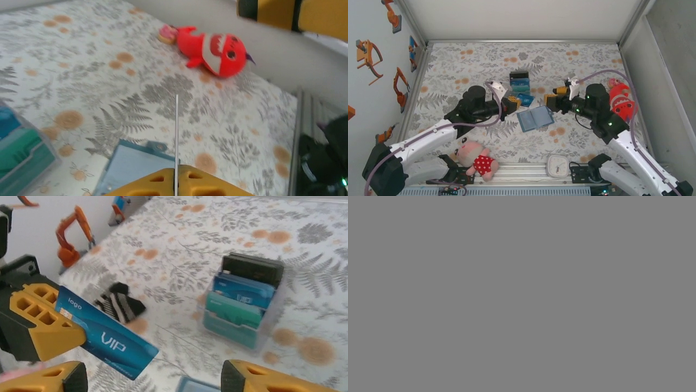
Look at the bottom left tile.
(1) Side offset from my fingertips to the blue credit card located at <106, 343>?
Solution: That's 3.6 cm left.
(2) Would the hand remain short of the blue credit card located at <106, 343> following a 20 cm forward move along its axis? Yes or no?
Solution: no
